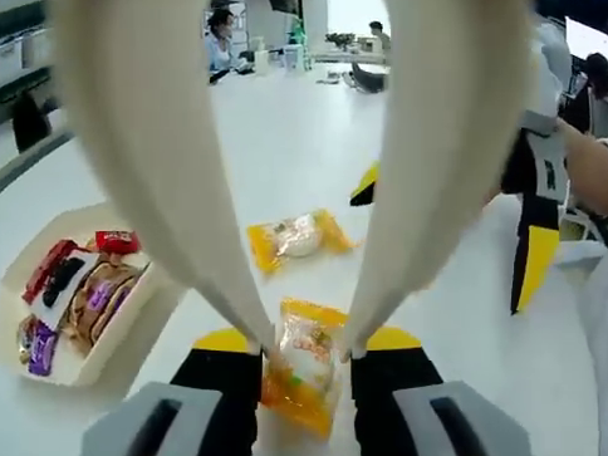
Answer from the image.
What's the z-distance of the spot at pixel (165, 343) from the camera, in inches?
5.7 inches.
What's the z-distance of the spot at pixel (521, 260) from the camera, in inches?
4.9 inches.
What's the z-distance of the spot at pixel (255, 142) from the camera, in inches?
15.3 inches.
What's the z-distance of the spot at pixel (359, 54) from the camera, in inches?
102.0 inches.
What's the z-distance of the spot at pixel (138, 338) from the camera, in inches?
5.7 inches.
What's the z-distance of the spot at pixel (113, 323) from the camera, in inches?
4.9 inches.
